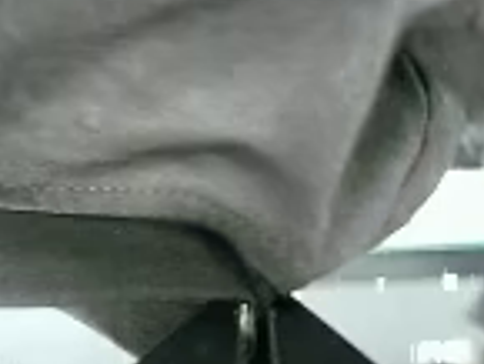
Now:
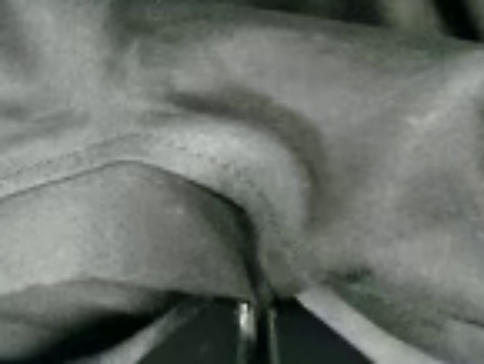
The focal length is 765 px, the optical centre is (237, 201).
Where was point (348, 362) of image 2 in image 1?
on the gripper
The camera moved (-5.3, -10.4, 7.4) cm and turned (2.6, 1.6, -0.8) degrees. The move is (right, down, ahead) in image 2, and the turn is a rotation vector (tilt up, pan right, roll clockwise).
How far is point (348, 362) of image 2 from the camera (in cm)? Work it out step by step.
Match in image 1: it moves with the camera, so can't triangulate
Estimated depth ~ 12.2 cm
